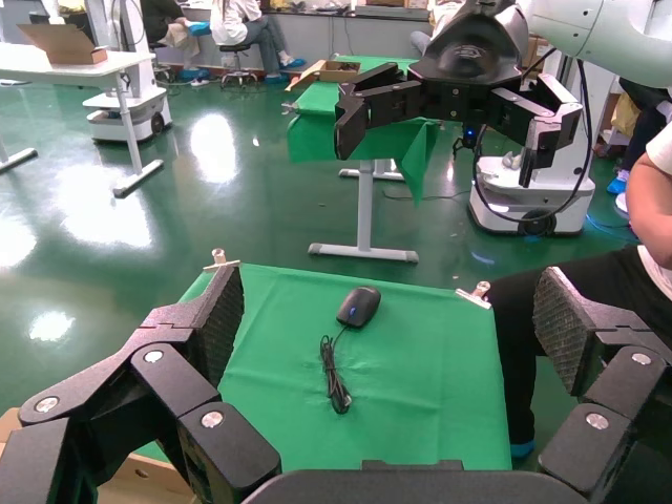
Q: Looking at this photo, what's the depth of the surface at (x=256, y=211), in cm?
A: Its depth is about 233.6 centimeters.
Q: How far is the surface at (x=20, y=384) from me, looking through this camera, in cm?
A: 142.9 centimeters or so.
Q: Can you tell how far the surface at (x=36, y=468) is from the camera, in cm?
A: Maybe 7.7 centimeters.
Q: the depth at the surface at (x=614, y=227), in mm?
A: It's 2200 millimeters away.
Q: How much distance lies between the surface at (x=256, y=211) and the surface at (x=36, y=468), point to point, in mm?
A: About 2298 millimeters, straight-line.
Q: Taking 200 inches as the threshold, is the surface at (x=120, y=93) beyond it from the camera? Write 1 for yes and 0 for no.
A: 0
